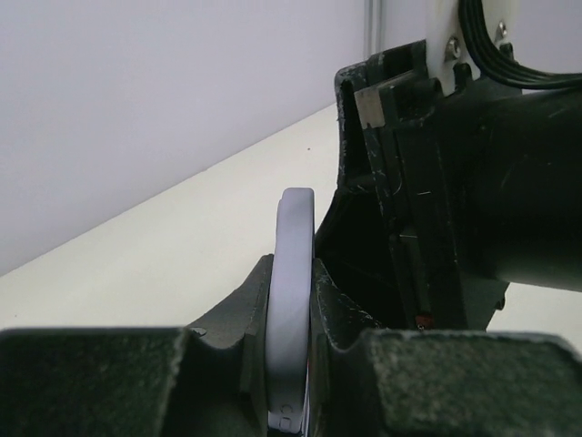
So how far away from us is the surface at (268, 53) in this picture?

Its depth is about 59.6 cm.

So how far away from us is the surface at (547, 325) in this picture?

Its depth is about 34.0 cm.

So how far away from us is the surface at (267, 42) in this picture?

Its depth is about 58.5 cm.

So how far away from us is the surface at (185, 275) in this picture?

Its depth is about 44.2 cm.

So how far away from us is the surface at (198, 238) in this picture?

Its depth is about 48.7 cm.

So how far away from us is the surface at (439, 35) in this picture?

Its depth is about 9.4 cm.

